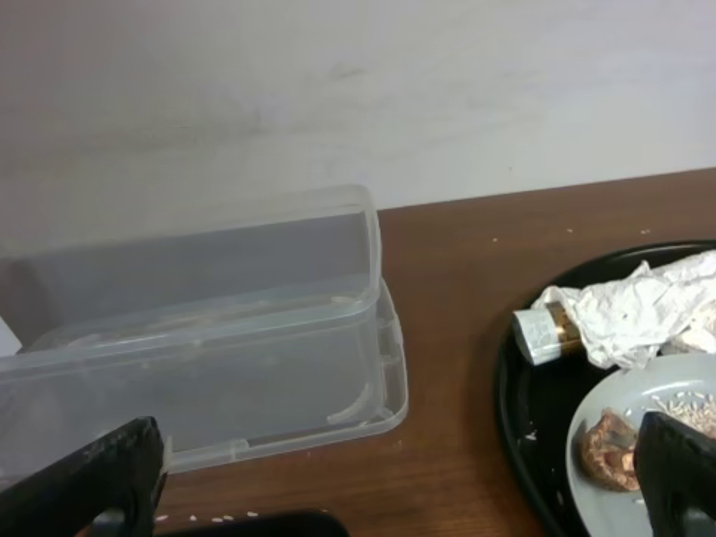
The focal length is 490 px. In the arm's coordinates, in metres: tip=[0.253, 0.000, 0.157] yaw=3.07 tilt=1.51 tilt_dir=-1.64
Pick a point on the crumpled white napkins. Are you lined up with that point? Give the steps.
Crumpled white napkins: at (642, 305)
Where the gripper would land if lowered straight down: below the image
Gap right in the image ≈ 0.147 m
Gap up in the image ≈ 0.205 m
Image right, in the arm's axes = (cos(yaw), sin(yaw)) = (cos(3.07), sin(3.07)) = (-0.997, 0.072)
Image up, in the arm's axes = (-sin(yaw), cos(yaw)) = (-0.072, -0.997)
Move = gap right × image right + gap up × image up = 0.147 × (-0.997, 0.072) + 0.205 × (-0.072, -0.997) = (-0.161, -0.194) m
Target = tip + move = (0.253, 0.000) + (-0.161, -0.194) = (0.092, -0.194) m
Length of the move = √((-0.161)² + (-0.194)²) = 0.252 m
Lined up (within 0.02 m)? 0.252 ≥ 0.02, so no
